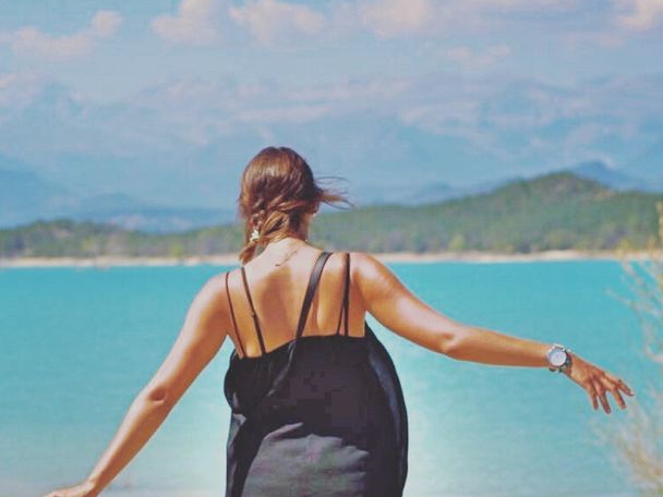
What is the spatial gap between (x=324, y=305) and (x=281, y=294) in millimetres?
126

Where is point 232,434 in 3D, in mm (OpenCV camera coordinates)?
(-280, 528, 3876)

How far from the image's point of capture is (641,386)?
31374 mm

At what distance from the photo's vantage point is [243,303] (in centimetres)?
387

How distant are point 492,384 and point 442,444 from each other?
13.3 metres

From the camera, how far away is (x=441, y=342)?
12.4 feet

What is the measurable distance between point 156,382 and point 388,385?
659 mm

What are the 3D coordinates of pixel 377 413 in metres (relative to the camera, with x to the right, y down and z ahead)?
(0.13, 0.46, 3.82)

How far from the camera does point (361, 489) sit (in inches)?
149

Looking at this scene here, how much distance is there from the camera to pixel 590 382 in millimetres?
3852

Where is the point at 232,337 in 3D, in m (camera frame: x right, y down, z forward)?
(-0.29, 0.26, 3.96)

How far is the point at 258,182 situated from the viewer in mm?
3945

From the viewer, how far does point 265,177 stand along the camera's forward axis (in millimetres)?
3936

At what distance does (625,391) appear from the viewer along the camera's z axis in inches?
156

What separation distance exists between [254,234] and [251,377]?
415mm

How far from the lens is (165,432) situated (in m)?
25.1

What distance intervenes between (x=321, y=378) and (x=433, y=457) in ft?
62.0

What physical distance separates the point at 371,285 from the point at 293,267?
8.8 inches
